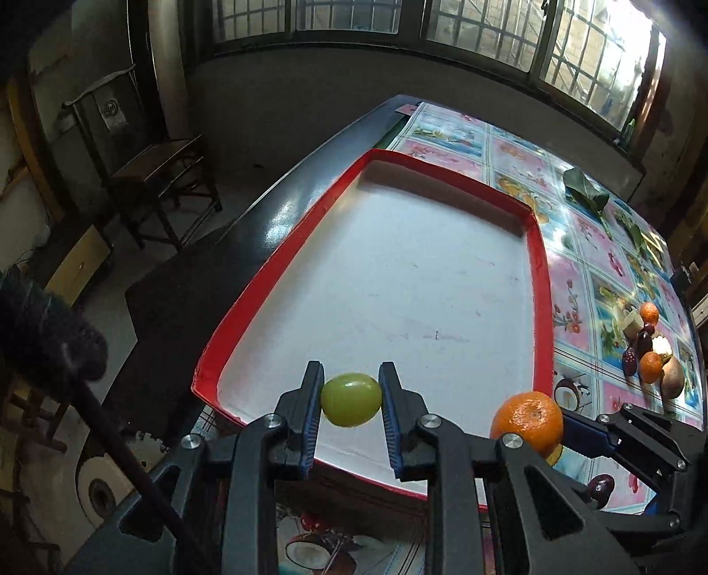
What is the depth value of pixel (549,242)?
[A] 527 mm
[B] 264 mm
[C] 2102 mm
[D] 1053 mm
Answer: B
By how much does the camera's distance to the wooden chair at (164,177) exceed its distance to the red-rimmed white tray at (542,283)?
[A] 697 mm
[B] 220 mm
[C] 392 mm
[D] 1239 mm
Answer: A
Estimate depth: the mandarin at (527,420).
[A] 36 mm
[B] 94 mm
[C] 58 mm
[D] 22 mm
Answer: B
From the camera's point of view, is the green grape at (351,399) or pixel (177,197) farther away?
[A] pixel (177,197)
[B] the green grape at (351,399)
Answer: A
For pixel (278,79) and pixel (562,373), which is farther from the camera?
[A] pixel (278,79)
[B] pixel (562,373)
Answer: A
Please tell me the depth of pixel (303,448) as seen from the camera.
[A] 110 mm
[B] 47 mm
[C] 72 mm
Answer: C
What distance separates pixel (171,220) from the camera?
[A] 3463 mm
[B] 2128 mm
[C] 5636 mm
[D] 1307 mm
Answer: D
